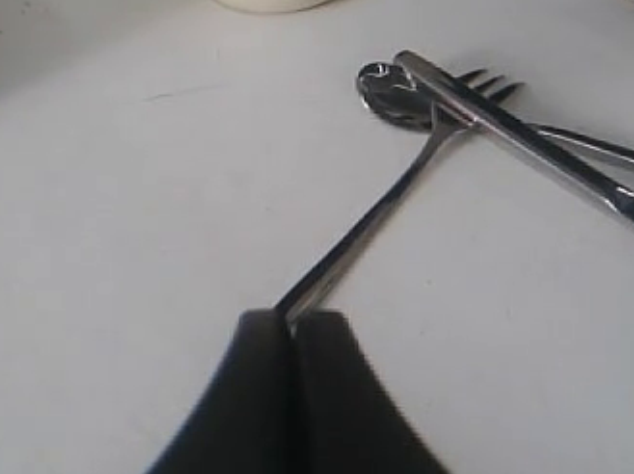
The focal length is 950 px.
Query: the depth at the surface at (x=590, y=191)? Give it in centimeters. Answer in a sentence.
Result: The z-distance from the camera to the surface at (x=590, y=191) is 34 cm.
Query: What's the z-distance of the surface at (x=476, y=370) from the camera? Give it in centimeters. Answer in a sentence.
Result: Looking through the camera, the surface at (x=476, y=370) is about 30 cm away.
Query: distance from camera to the surface at (x=79, y=320)? Give it in centimeters. Answer in a sentence.
Result: From the viewpoint of this photo, the surface at (x=79, y=320) is 33 cm away.
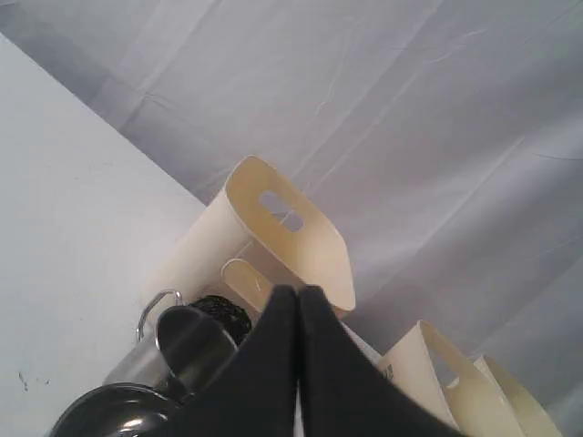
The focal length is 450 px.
Query: the depth at the surface at (x=168, y=346)? Give it in centimeters. Answer in a sentence.
Result: The z-distance from the camera to the surface at (x=168, y=346) is 32 cm.
Query: What's the z-distance of the surface at (x=228, y=50) from the camera? Give it in centimeters. Answer in a sentence.
Result: Looking through the camera, the surface at (x=228, y=50) is about 71 cm away.
Query: distance from camera to the surface at (x=112, y=262)? Give it in centimeters. Answer in a sentence.
Result: From the viewpoint of this photo, the surface at (x=112, y=262) is 46 cm away.
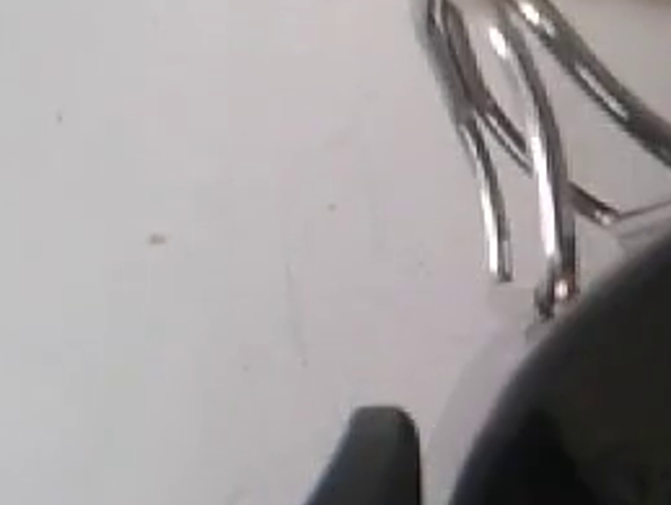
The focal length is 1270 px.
Query: the depth at the surface at (x=667, y=71)? Give it in centimeters. Answer in a sentence.
Result: The z-distance from the camera to the surface at (x=667, y=71) is 20 cm.
Query: What's the z-distance of the surface at (x=296, y=125) from the camera? Give it in centimeters. Answer in a sentence.
Result: Looking through the camera, the surface at (x=296, y=125) is about 20 cm away.
Query: distance from camera to the surface at (x=71, y=24)? Give it in centimeters. Answer in a sentence.
Result: From the viewpoint of this photo, the surface at (x=71, y=24) is 20 cm away.
